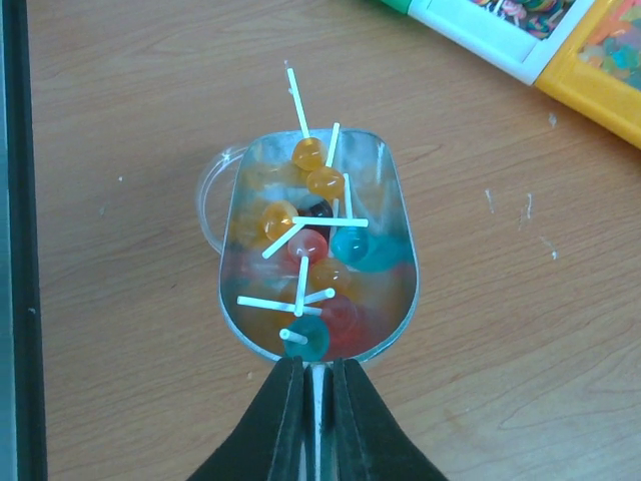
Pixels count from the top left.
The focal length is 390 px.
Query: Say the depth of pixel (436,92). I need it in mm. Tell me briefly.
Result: The depth of pixel (436,92) is 333mm.
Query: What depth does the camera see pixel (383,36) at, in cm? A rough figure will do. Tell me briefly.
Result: Along the camera's viewing axis, pixel (383,36) is 36cm out.
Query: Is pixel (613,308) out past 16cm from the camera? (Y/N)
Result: Y.
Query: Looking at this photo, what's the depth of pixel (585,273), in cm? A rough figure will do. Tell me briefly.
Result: The camera is separated from pixel (585,273) by 28cm.
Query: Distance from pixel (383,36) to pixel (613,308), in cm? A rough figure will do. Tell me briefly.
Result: The 3D distance between pixel (613,308) and pixel (383,36) comes to 29cm.
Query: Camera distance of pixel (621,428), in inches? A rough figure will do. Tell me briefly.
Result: Pixel (621,428) sits 10in from the camera.
